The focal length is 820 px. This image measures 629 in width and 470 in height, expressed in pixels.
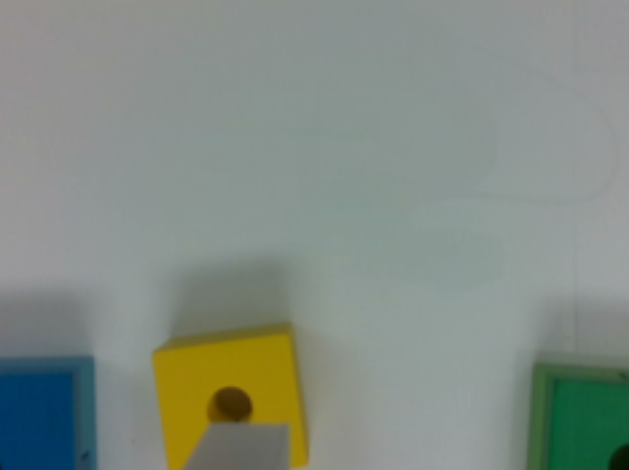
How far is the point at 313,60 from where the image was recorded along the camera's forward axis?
1.013ft

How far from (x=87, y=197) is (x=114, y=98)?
3.9 cm

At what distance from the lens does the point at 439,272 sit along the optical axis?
31.3cm

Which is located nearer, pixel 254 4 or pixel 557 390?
pixel 557 390

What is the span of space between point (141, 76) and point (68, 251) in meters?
0.071

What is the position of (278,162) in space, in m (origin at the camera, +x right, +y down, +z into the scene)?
(-0.014, -0.027, 0.311)

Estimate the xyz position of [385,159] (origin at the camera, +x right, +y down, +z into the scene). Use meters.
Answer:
(0.027, -0.028, 0.311)

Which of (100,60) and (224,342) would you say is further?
(100,60)

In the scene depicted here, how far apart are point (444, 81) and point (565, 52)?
0.046 meters

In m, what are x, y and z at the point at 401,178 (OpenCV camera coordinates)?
(0.033, -0.021, 0.311)

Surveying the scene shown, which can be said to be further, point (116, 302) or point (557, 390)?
point (116, 302)

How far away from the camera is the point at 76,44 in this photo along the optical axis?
1.018 ft

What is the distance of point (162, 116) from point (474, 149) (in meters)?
0.118

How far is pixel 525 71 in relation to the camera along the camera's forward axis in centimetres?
30.7

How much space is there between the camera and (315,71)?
309mm

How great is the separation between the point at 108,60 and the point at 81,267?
7.8 centimetres

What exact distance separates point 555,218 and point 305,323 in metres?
0.103

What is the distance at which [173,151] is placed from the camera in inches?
12.28

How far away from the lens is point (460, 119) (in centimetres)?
30.9

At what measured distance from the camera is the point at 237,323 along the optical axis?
31.6cm

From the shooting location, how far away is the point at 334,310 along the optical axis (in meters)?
0.315
